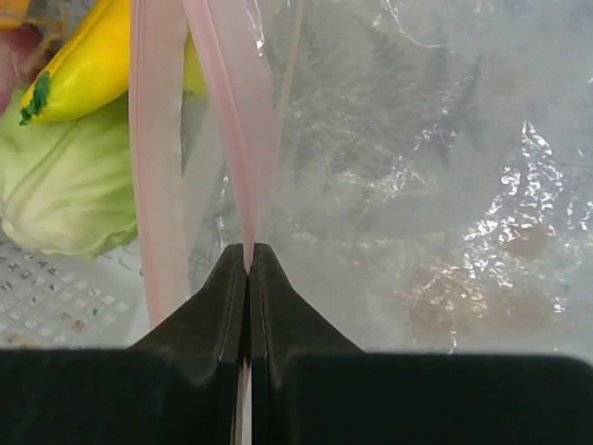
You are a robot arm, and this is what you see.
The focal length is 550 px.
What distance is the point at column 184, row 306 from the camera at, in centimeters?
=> About 9.8 cm.
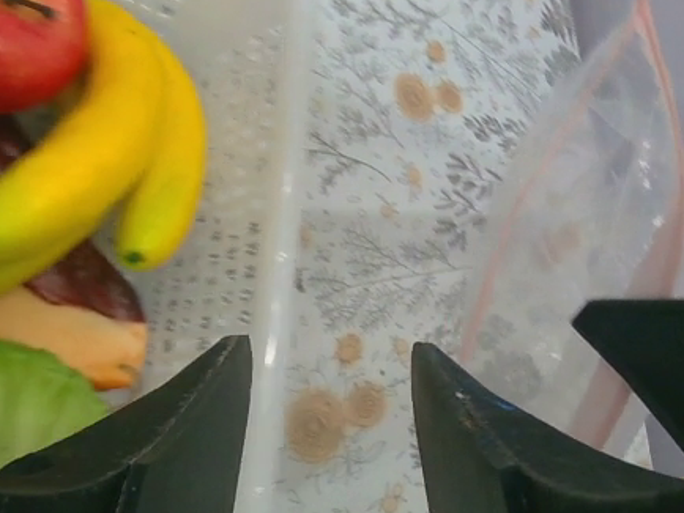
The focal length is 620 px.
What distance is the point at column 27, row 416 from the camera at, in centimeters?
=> About 21.4 cm.
